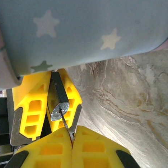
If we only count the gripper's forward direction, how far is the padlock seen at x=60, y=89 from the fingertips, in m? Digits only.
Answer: 0.022
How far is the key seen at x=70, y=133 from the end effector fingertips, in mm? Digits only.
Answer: 14
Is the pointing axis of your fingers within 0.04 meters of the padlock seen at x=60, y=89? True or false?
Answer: true
